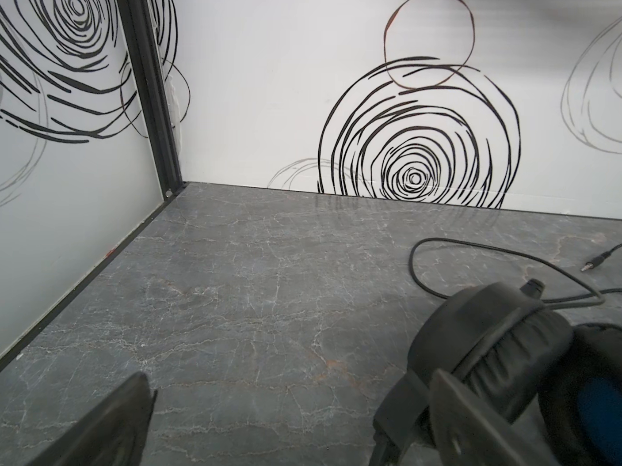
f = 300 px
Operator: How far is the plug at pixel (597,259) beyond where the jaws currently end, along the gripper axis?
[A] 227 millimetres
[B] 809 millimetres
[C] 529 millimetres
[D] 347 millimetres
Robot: A
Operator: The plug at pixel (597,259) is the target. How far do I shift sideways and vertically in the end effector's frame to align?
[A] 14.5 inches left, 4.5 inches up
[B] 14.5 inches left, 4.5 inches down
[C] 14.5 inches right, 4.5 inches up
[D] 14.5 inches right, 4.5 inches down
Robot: D
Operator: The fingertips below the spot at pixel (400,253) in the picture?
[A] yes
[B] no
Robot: A
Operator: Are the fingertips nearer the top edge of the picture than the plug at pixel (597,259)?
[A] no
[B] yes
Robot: A
